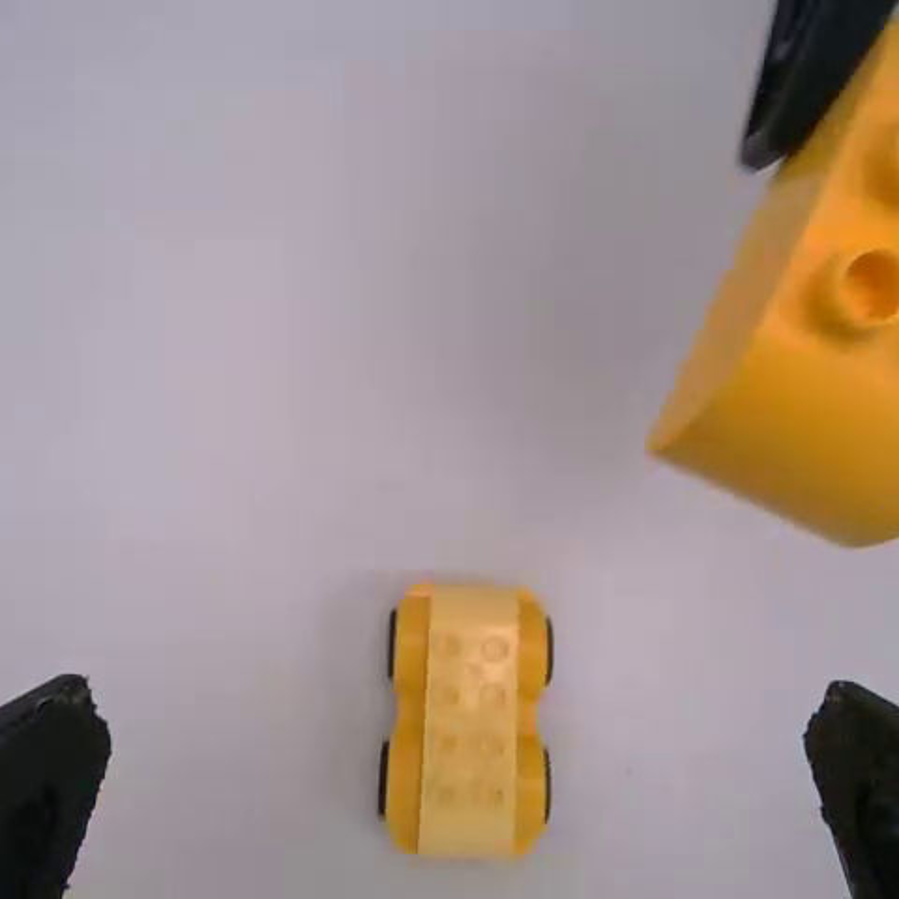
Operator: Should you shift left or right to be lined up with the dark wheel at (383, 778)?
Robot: left
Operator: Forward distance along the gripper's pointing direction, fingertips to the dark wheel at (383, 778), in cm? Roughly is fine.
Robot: around 11 centimeters
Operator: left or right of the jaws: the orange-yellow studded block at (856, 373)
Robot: right
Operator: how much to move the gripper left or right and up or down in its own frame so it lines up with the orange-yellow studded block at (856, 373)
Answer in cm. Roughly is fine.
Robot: 4 centimeters to the right / 5 centimeters up
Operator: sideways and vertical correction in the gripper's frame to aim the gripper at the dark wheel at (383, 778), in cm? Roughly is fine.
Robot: 2 centimeters to the left / 15 centimeters down
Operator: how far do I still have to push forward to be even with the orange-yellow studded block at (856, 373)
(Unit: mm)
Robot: around 5 millimeters
